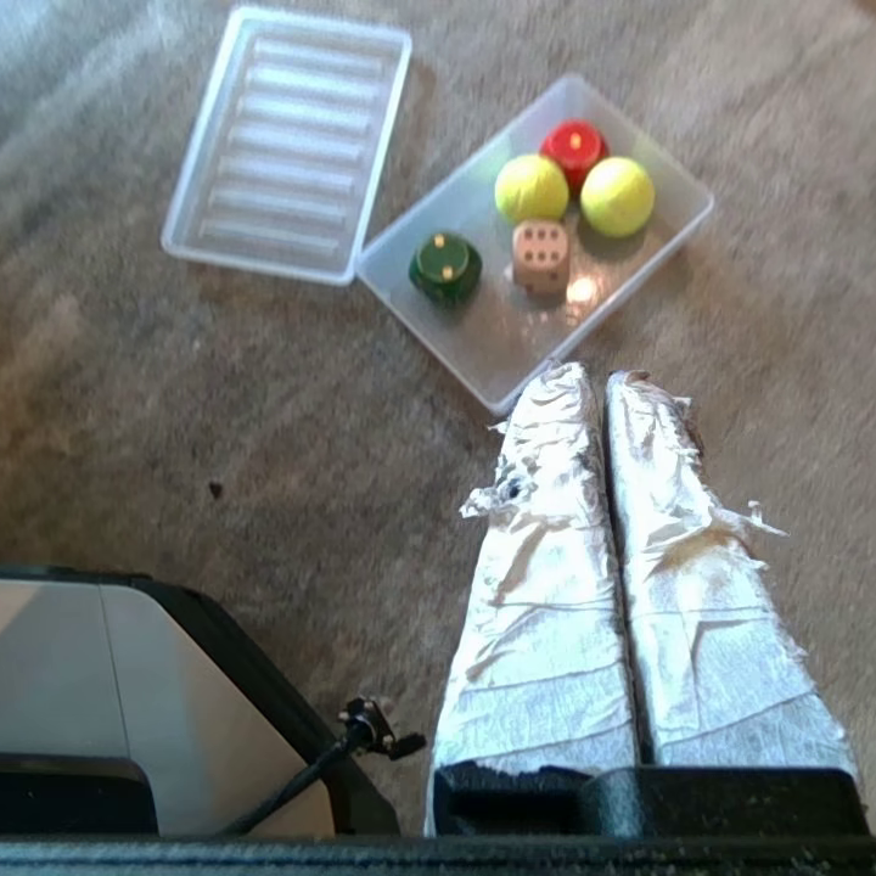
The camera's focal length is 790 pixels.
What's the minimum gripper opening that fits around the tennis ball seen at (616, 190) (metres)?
0.065 metres
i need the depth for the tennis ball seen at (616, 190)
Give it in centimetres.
67.4 centimetres
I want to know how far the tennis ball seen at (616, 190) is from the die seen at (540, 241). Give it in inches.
3.1 inches
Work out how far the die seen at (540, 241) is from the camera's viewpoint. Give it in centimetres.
67.5 centimetres
